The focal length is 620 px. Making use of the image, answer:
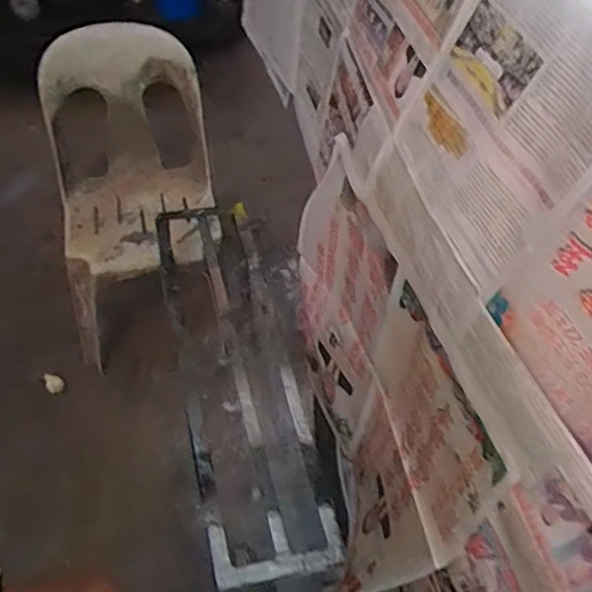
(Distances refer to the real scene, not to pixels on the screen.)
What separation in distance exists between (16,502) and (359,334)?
1.129 metres

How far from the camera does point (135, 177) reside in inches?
68.67

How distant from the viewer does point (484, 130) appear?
2.278 ft

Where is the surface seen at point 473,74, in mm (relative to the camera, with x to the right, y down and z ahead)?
(204, -255, 714)

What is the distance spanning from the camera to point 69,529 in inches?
64.03

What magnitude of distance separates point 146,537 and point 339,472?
573 millimetres

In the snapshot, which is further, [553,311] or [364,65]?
[364,65]

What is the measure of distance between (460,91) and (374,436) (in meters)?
0.625

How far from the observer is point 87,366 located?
1838mm

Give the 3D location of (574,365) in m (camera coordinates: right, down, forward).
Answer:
(0.263, 0.065, 0.586)

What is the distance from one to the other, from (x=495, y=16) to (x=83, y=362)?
1.512m

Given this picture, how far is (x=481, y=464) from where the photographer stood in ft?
2.368

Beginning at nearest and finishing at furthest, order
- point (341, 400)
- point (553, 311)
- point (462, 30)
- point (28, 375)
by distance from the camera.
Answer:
point (553, 311) → point (462, 30) → point (341, 400) → point (28, 375)

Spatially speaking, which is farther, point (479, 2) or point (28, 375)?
point (28, 375)

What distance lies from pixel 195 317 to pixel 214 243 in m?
0.612

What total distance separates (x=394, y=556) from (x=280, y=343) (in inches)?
38.34

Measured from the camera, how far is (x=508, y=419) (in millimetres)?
662

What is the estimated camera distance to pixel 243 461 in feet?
5.530

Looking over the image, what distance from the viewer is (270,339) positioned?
1.903 meters

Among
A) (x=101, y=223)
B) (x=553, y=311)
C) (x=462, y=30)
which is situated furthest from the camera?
(x=101, y=223)

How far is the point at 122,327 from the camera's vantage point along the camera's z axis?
193.4 cm

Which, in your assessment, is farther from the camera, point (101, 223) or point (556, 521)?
point (101, 223)

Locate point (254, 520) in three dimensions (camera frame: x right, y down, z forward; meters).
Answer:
(-0.107, 0.589, 1.627)
